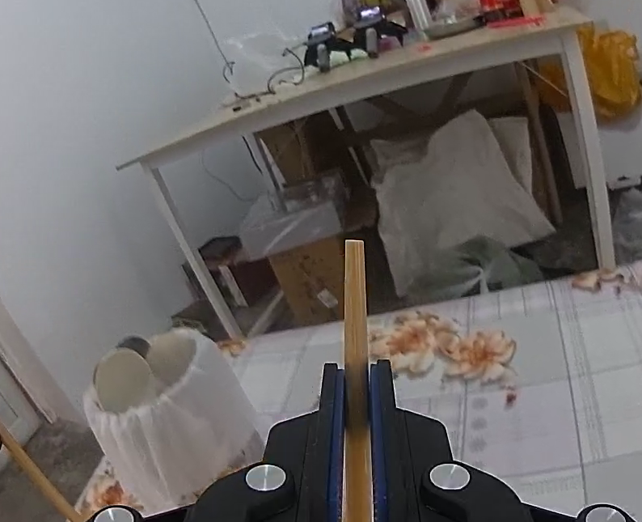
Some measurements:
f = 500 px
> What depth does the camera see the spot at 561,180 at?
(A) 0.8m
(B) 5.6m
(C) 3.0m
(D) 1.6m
D
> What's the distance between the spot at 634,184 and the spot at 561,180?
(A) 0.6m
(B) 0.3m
B
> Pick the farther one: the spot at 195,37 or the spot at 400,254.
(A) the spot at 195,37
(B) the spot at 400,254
A
